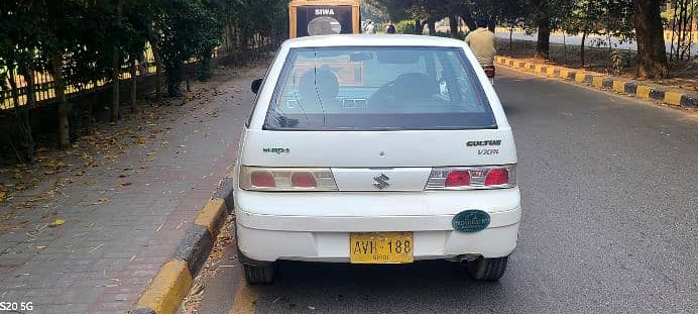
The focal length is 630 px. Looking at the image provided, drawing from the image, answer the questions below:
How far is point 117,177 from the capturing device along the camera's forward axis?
6.38 meters

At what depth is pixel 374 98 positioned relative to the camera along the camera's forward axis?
3784 mm

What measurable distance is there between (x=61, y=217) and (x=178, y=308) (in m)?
1.96

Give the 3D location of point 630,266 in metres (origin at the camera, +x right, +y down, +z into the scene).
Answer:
(1.83, 0.71, 4.12)

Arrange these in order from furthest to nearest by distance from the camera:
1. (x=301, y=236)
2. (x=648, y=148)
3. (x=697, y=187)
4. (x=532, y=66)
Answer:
(x=532, y=66) > (x=648, y=148) > (x=697, y=187) > (x=301, y=236)

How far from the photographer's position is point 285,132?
3.37 metres

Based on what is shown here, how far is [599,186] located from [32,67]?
621 cm

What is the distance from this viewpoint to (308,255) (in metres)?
3.35

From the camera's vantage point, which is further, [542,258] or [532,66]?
[532,66]

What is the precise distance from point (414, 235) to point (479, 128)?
686mm

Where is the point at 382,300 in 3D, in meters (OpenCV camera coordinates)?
(0.20, 0.83, 3.69)

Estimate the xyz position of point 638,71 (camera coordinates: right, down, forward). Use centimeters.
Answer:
(650, -192, 1419)

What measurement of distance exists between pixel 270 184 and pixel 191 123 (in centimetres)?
685

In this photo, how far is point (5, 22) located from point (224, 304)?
420 centimetres

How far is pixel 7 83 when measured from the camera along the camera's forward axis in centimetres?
679

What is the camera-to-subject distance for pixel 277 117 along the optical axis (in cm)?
353

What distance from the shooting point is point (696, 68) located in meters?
14.5

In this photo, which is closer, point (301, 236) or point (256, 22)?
point (301, 236)

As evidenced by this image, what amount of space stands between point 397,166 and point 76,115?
6.19 m

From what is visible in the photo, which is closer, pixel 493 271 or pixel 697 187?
pixel 493 271

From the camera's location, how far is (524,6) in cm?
2233

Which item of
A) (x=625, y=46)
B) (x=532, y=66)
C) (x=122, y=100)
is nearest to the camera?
(x=122, y=100)

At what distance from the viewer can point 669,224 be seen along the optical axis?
4.86 m
